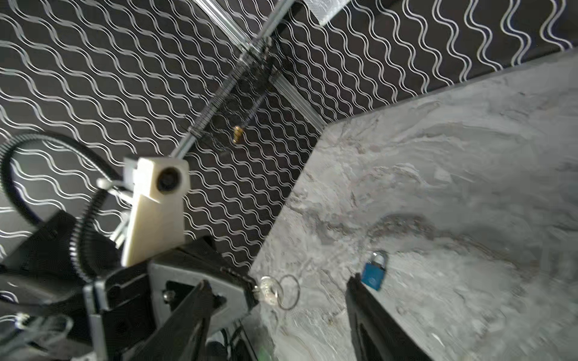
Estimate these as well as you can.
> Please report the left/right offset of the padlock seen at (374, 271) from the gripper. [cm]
17.2 cm right.
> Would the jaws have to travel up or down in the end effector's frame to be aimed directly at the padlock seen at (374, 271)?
Down.
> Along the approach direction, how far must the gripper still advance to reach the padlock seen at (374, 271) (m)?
0.185 m.
